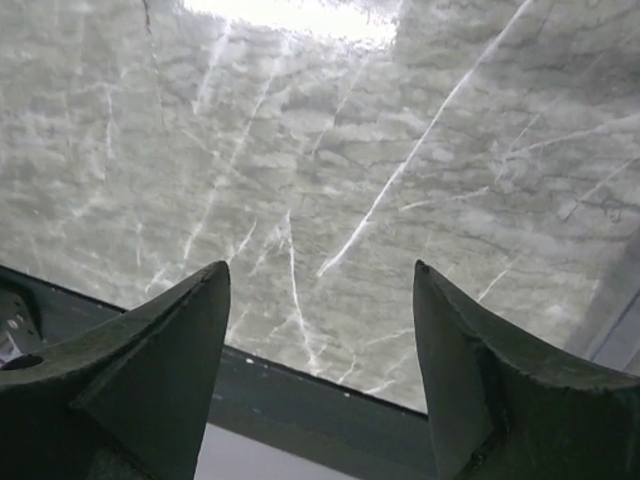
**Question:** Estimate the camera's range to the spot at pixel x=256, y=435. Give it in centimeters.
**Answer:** Depth: 45.4 cm.

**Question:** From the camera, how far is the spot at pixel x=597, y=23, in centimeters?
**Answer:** Around 17.2 cm.

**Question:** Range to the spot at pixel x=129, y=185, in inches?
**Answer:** Roughly 12.4 in.

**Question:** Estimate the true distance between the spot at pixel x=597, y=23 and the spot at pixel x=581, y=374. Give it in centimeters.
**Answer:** It's about 15.6 cm.

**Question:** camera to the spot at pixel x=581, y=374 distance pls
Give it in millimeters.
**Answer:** Somewhere near 69 mm.

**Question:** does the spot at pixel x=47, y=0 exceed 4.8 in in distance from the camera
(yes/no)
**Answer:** Yes.

